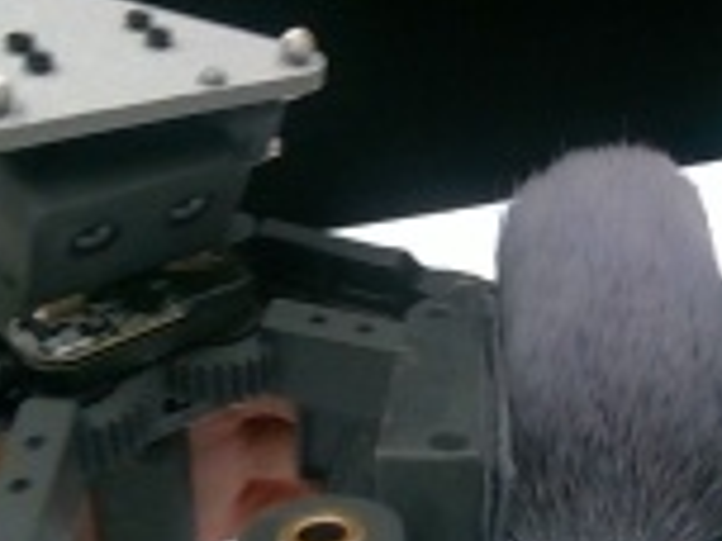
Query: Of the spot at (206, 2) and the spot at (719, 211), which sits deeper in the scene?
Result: The spot at (206, 2)
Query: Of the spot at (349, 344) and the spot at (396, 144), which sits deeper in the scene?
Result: The spot at (396, 144)
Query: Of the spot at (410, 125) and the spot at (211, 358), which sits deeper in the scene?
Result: The spot at (410, 125)
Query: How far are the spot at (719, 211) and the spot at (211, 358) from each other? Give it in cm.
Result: ~36.9 cm
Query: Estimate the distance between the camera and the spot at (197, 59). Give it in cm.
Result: ~21.2 cm
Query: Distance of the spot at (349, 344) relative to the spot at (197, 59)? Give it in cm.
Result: ~6.4 cm
